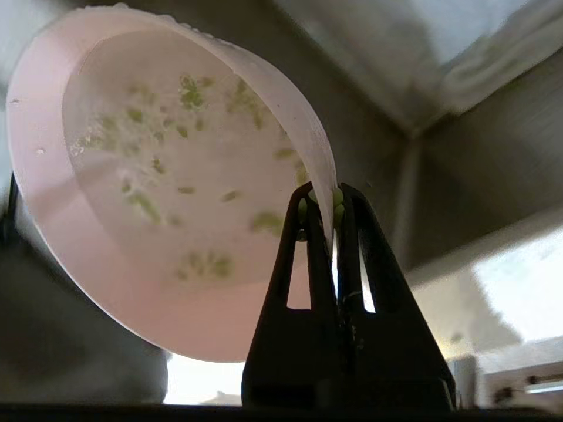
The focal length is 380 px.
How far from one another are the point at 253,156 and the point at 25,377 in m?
0.372

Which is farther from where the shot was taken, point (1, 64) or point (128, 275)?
point (1, 64)

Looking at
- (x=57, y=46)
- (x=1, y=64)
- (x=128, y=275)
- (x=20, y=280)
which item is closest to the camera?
(x=57, y=46)

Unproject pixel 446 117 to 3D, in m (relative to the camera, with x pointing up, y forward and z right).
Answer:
(0.104, 0.411, 0.182)

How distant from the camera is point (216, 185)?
0.180 m

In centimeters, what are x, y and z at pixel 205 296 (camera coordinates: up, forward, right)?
(-4.2, 18.6, -3.7)

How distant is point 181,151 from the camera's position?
0.574ft

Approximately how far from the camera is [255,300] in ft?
0.596

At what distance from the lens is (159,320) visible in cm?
18.3

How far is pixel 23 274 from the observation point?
1.372 feet

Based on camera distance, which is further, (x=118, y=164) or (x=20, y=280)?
(x=20, y=280)

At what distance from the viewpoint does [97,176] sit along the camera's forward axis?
17.8cm

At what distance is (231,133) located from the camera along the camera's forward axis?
0.165m

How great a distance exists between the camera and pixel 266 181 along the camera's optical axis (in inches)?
6.81

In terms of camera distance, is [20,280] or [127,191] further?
[20,280]

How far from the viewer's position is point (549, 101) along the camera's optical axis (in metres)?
0.311

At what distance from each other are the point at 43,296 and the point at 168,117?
35.8cm

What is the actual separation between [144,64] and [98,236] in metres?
0.085

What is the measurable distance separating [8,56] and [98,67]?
0.204 m

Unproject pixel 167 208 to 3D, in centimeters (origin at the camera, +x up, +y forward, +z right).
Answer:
(0.2, 18.8, -5.6)

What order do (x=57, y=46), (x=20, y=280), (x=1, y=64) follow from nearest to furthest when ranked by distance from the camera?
1. (x=57, y=46)
2. (x=1, y=64)
3. (x=20, y=280)

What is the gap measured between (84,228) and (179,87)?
3.25 inches

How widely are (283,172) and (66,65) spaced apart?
3.71 inches
